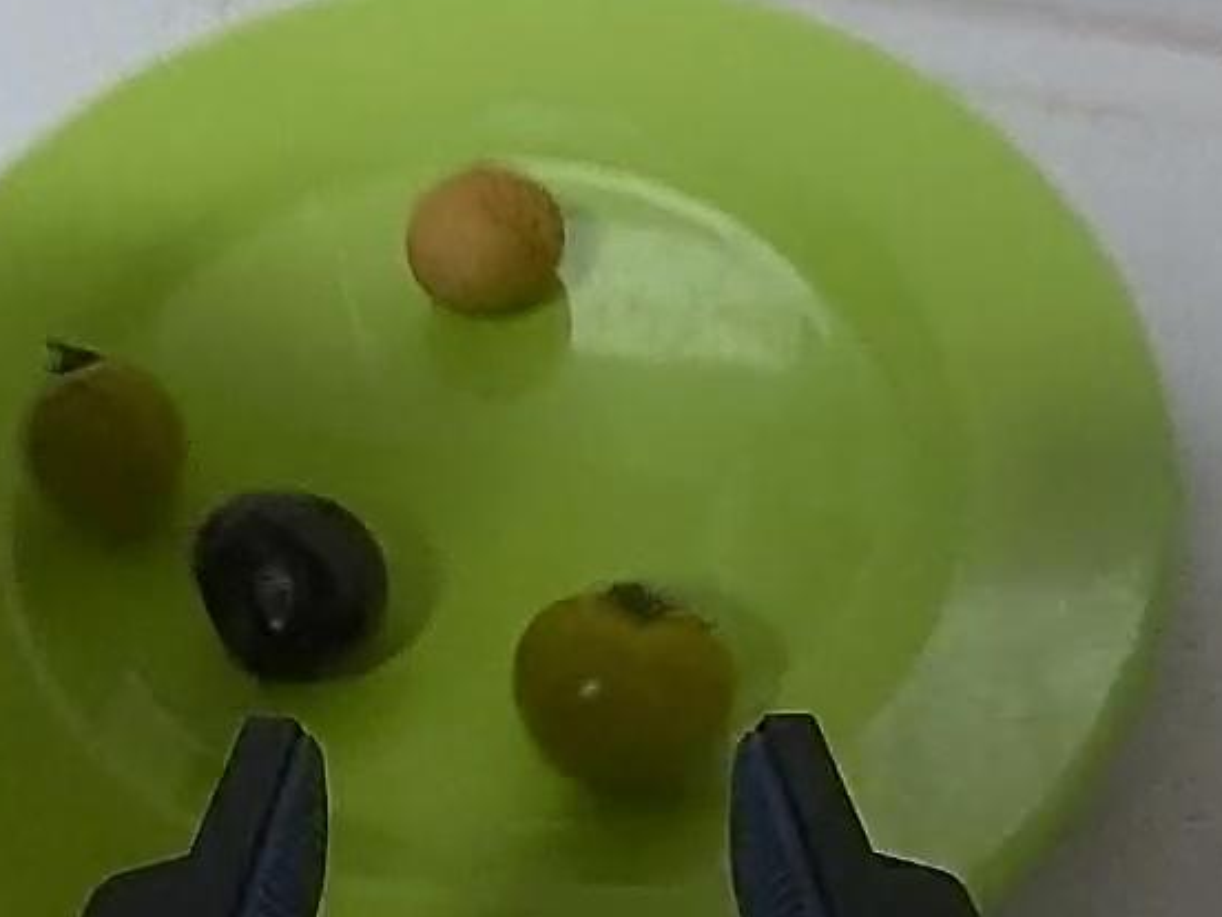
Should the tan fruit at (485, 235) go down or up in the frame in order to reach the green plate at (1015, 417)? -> Down
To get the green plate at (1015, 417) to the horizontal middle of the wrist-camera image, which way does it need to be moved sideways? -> Left
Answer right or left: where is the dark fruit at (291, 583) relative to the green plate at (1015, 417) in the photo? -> Left
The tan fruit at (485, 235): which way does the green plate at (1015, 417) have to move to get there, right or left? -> Left
